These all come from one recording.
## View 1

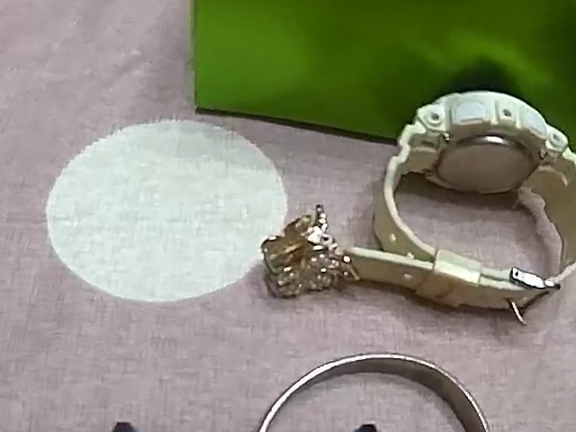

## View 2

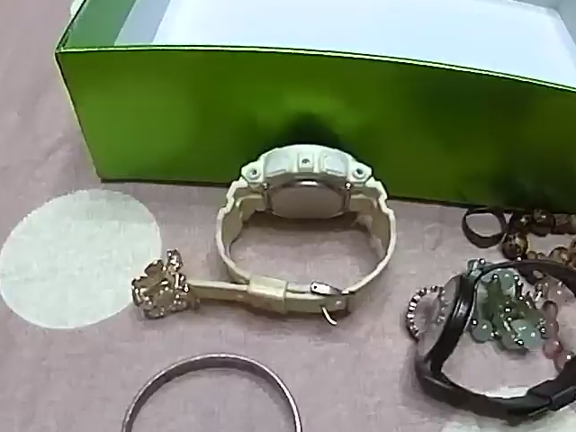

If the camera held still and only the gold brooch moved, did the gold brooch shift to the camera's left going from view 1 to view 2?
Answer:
yes
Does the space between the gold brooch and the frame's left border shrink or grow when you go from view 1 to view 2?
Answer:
shrink
